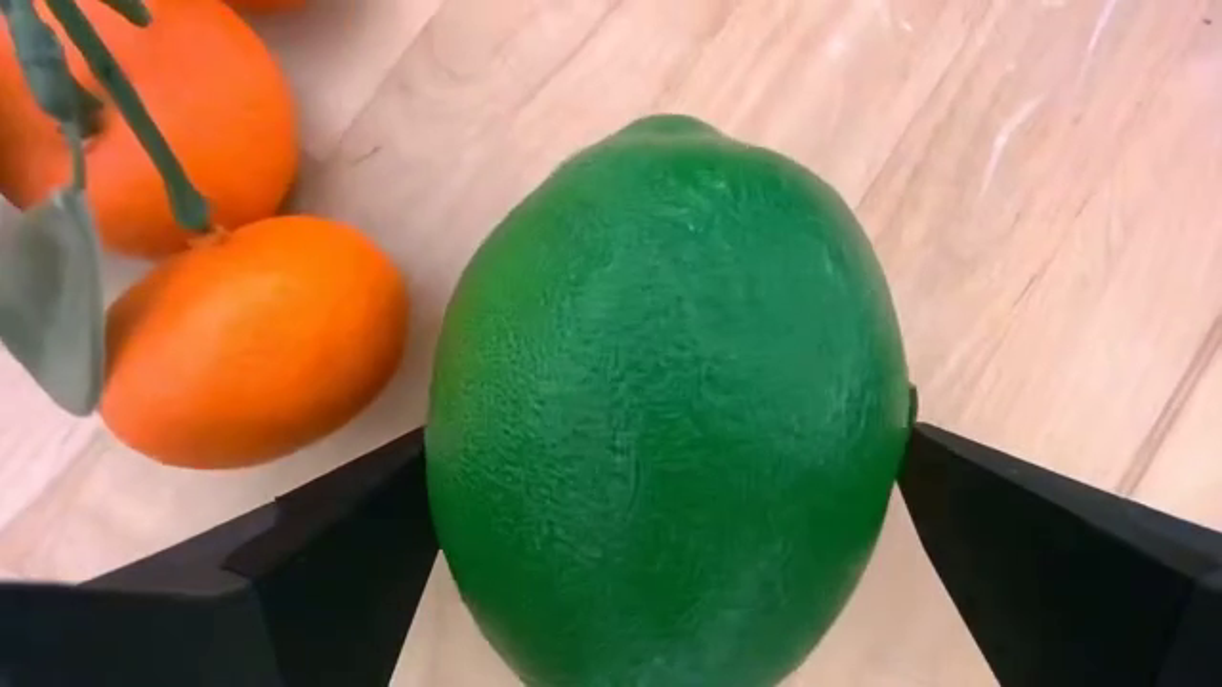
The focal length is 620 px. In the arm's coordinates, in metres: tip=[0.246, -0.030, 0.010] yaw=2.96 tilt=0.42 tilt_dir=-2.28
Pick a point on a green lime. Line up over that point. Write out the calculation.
Green lime: at (669, 344)
Where the gripper would land: (672, 457)
Error right in the picture: about -0.012 m
Error up in the picture: about 0.019 m
Picture right, in the arm's axes = (cos(yaw), sin(yaw)) = (cos(2.96), sin(2.96)) = (-0.984, 0.181)
Picture up, in the arm's axes = (-sin(yaw), cos(yaw)) = (-0.181, -0.984)
Move = error right * picture right + error up * picture up = -0.012 * (-0.984, 0.181) + 0.019 * (-0.181, -0.984) = (0.008, -0.021) m
Target = tip + move = (0.246, -0.030) + (0.008, -0.021) = (0.254, -0.051) m
Length of the move = sqrt(0.008^2 + (-0.021)^2) = 0.022 m
Lined up to begin with (within 0.02 m)? 0.022 >= 0.02, so no
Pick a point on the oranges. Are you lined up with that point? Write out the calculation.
Oranges: at (231, 325)
Where the gripper would land: (672, 457)
Error right in the picture: about -0.064 m
Error up in the picture: about 0.022 m
Picture right, in the arm's axes = (cos(yaw), sin(yaw)) = (cos(2.96), sin(2.96)) = (-0.984, 0.181)
Picture up, in the arm's axes = (-sin(yaw), cos(yaw)) = (-0.181, -0.984)
Move = error right * picture right + error up * picture up = -0.064 * (-0.984, 0.181) + 0.022 * (-0.181, -0.984) = (0.059, -0.033) m
Target = tip + move = (0.246, -0.030) + (0.059, -0.033) = (0.305, -0.063) m
Length of the move = sqrt(0.059^2 + (-0.033)^2) = 0.068 m
Lined up (within 0.02 m)? 0.068 >= 0.02, so no
